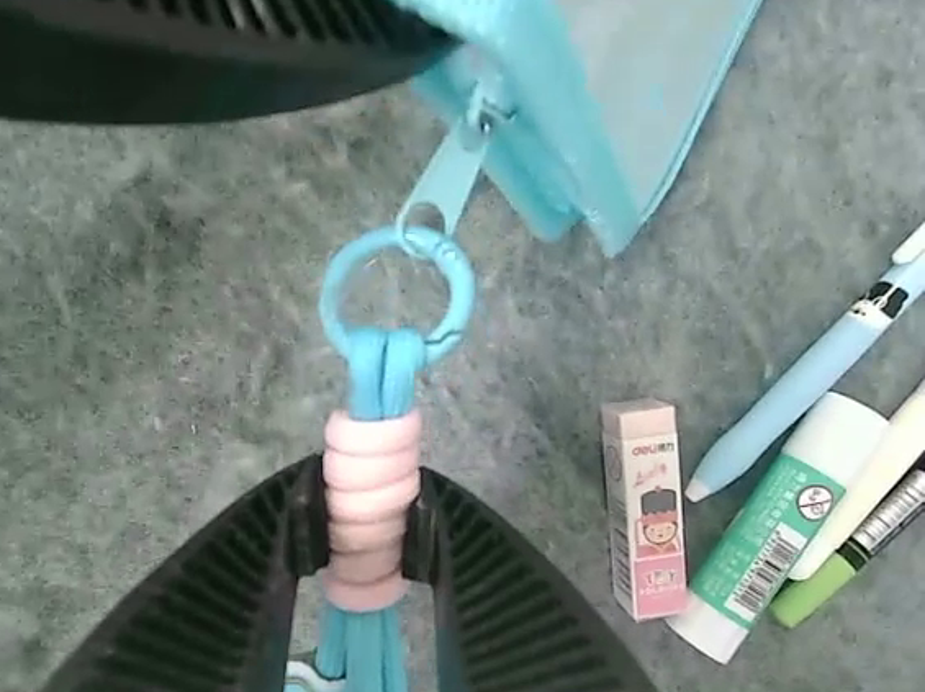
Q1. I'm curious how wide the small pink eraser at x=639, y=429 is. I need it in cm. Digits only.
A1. 2.0

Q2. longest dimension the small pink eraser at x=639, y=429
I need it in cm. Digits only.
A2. 6.1

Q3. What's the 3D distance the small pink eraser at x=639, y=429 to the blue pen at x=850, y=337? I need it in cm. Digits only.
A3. 7.3

